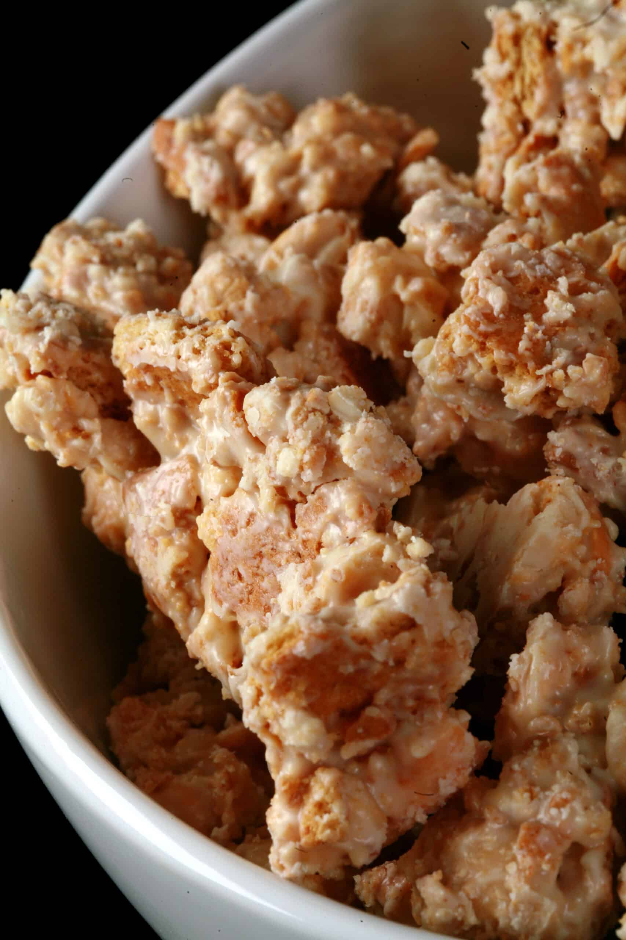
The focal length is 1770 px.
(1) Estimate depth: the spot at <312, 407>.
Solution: 225 mm
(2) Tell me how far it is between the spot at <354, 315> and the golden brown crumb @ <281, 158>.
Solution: 47 mm
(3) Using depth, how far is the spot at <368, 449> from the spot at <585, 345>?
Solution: 33 mm
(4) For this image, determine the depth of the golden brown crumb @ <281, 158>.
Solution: 288 mm
